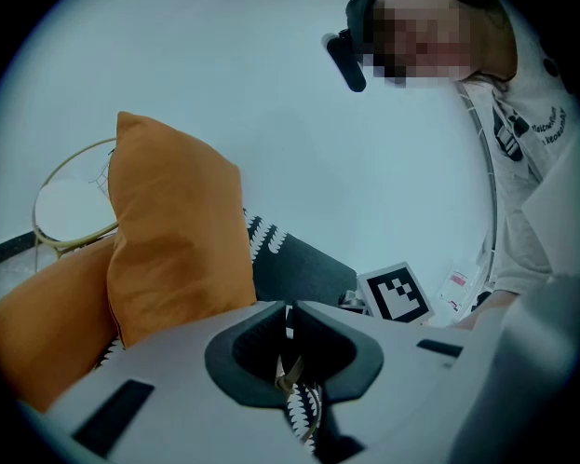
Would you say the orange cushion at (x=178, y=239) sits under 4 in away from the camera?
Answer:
No
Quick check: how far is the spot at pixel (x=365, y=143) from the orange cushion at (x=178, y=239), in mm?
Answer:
~796 mm
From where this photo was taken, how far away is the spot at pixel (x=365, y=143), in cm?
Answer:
~57.0 cm
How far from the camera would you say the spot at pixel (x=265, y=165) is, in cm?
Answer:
~53.1 cm
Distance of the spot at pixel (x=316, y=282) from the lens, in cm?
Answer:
~59.2 cm
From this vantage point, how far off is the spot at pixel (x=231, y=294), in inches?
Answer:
~11.3 in
